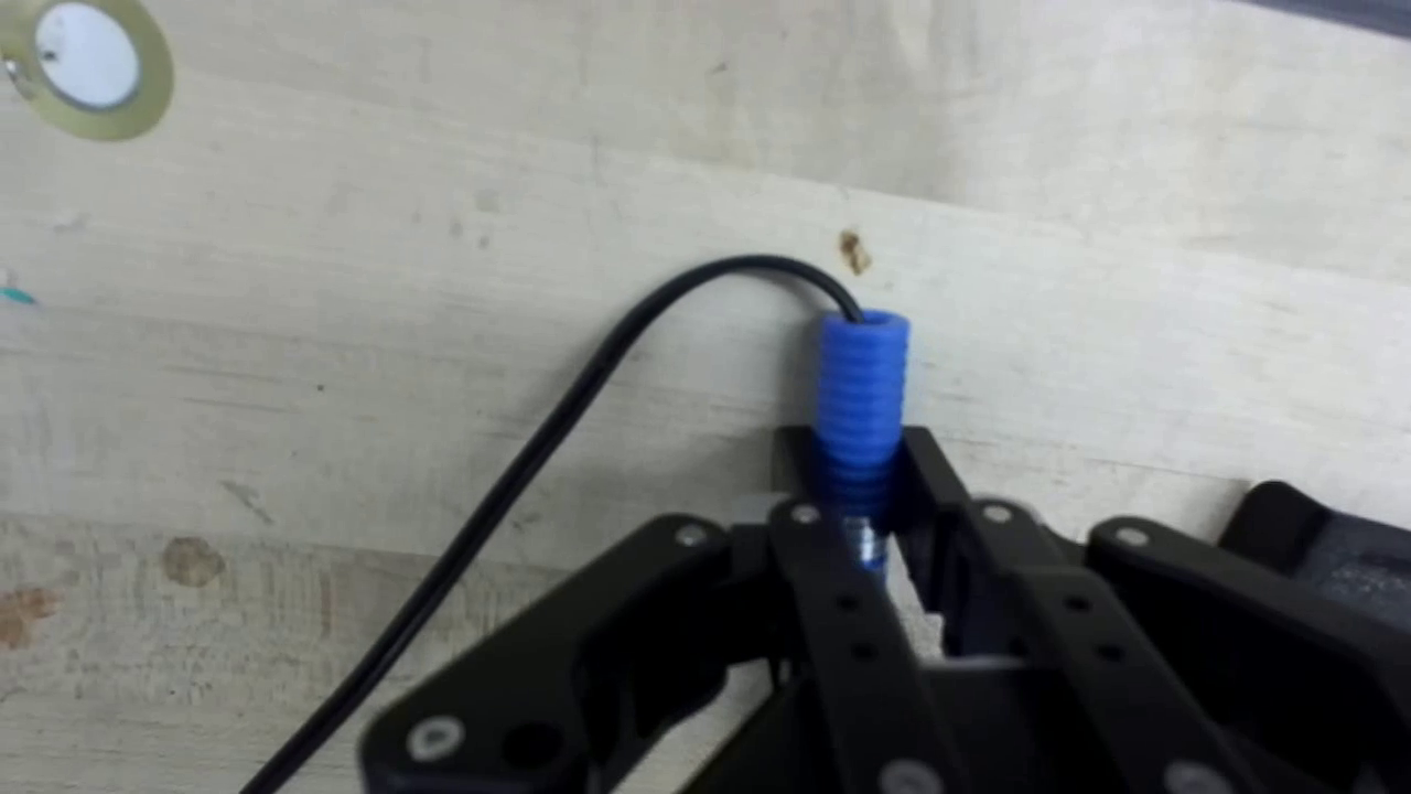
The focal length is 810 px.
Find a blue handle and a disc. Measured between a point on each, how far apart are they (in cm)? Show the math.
Blue handle: pixel (863, 386), depth: about 15.4 cm
Disc: pixel (88, 62), depth: about 13.7 cm
Difference in the image plane: about 14.5 cm
Depth difference = 15.4 - 13.7 = 1.7 cm
Total distance = sqrt(difference in the image plane^2 + depth difference^2) = sqrt(14.5^2 + 1.7^2) = 14.6 cm
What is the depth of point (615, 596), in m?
0.105
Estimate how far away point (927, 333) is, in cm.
16.7
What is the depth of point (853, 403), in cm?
15.5
